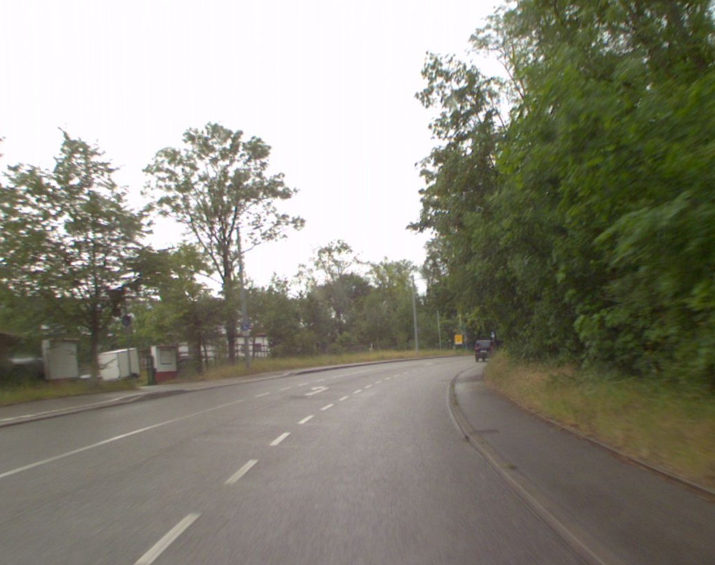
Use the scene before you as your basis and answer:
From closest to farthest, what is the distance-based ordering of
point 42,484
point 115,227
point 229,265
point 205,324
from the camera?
1. point 42,484
2. point 115,227
3. point 205,324
4. point 229,265

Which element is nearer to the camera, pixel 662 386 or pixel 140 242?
pixel 662 386

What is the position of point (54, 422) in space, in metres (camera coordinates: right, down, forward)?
(-6.25, 2.85, 13.14)

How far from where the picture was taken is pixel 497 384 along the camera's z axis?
19995mm

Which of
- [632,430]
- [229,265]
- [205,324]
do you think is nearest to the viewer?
[632,430]

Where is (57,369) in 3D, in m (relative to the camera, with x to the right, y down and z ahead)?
(-12.23, 3.49, 26.18)

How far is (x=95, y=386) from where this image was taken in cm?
2418

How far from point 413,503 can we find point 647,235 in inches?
192

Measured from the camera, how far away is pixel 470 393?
61.8 ft

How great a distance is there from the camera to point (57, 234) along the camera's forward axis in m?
23.7

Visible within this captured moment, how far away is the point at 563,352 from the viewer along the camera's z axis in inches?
609

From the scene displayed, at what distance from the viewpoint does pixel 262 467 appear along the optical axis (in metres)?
8.25

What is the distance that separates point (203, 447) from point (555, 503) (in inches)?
231

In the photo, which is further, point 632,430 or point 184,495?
point 632,430

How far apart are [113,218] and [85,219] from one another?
113 centimetres

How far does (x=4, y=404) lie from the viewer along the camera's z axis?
57.8 ft

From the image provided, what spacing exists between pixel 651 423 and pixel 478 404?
7.45 meters

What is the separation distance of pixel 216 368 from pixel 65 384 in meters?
19.5

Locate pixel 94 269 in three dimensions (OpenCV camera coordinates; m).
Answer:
(-8.87, -0.40, 22.01)

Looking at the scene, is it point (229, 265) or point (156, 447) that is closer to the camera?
point (156, 447)

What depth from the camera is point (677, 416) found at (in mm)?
8202

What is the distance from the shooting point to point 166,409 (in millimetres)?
16120

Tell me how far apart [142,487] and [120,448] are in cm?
306
